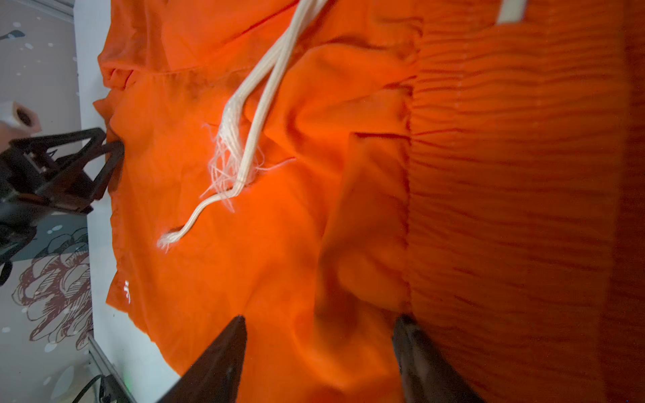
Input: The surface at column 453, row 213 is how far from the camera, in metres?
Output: 0.086 m.
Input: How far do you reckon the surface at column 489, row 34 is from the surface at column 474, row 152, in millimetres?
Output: 35 mm.
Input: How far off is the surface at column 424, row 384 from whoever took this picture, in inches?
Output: 2.7 in.
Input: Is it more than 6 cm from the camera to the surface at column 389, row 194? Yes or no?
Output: Yes.
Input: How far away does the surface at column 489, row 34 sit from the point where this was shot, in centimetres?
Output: 7.1 cm.
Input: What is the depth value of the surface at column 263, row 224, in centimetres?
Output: 13.9 cm.
